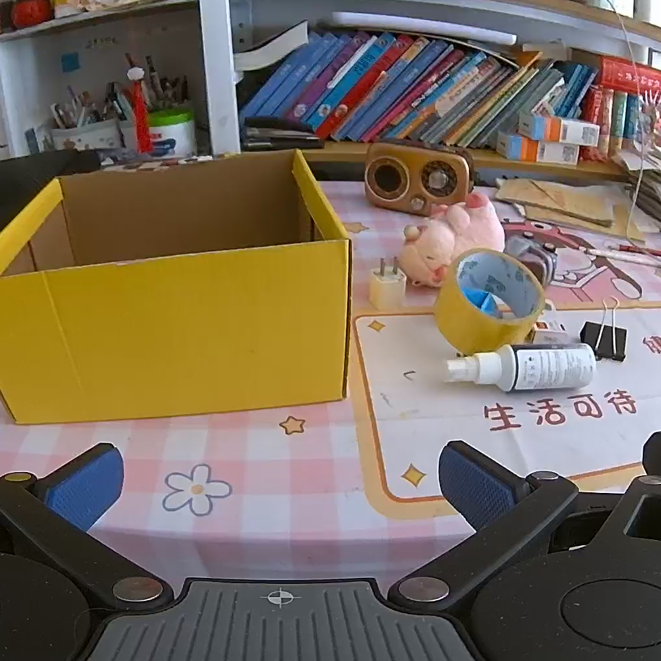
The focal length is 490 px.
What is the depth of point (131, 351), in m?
0.286
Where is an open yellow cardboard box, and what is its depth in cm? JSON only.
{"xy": [177, 329], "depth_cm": 28.0}
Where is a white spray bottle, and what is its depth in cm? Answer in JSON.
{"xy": [530, 368], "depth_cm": 30.8}
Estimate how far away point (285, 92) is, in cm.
73.6
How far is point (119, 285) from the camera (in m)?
0.260
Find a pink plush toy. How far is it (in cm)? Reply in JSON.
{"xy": [458, 234], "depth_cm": 41.8}
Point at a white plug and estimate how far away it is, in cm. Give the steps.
Location: (388, 286)
Endpoints: (388, 269), (388, 311)
Span in pixels = 311 - 269 = 42 px
Physical span ~ 3.7 cm
Distance from the camera = focal length * physical span / span in pixels = 490 * 3.7 / 42 = 43.2 cm
